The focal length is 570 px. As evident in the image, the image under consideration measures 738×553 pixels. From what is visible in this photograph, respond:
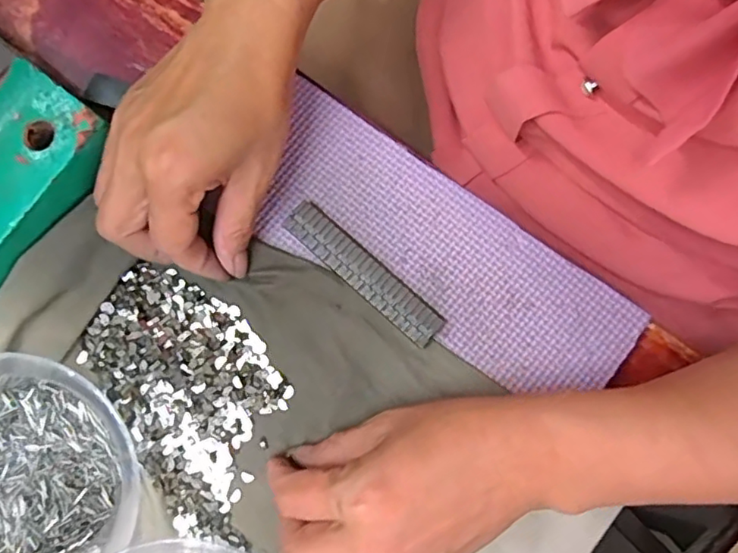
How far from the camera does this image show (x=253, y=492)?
0.291m

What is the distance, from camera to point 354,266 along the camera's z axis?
0.974 ft

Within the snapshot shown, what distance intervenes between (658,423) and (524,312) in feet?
0.291

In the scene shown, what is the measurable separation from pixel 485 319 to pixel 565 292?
44 millimetres

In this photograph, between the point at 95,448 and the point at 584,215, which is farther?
the point at 584,215

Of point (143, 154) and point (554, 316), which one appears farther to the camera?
point (554, 316)

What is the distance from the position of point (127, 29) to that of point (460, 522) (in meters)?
0.325

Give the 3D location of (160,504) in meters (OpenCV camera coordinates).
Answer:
(-0.109, 0.119, 0.298)

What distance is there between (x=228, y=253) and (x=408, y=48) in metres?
0.241

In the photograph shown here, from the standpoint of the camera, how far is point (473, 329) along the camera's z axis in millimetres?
301

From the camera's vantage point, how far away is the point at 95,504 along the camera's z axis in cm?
29.0

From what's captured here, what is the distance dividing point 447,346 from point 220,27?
0.187 meters

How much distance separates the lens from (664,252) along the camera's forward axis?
13.01 inches

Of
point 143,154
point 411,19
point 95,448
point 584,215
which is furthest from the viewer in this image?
point 411,19

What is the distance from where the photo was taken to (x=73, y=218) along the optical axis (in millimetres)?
292

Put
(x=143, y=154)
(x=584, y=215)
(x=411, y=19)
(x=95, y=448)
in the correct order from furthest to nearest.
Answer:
(x=411, y=19) > (x=584, y=215) > (x=95, y=448) > (x=143, y=154)

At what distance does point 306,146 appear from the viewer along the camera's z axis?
1.042ft

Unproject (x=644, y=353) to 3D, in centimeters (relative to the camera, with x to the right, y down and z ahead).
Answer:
(14.5, 4.1, 30.4)

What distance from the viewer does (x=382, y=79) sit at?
1.437ft

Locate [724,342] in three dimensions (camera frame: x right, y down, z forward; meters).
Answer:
(0.221, 0.041, 0.359)

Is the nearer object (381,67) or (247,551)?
(247,551)

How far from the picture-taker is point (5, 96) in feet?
0.883

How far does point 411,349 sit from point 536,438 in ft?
0.271
